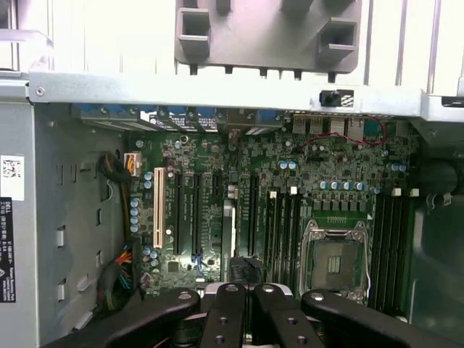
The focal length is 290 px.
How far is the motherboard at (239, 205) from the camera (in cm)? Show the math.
True size ~ 27.2 cm
Edges: (130, 201), (374, 210)
Size in the image = sqrt((374 - 130)**2 + (210 - 201)**2) = 244 px
Depth = focal length * true size / size in the image = 290 * 27.2 / 244 = 32.3 cm
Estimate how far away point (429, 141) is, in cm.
26.9
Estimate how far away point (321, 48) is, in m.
0.307
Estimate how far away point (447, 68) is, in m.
0.333
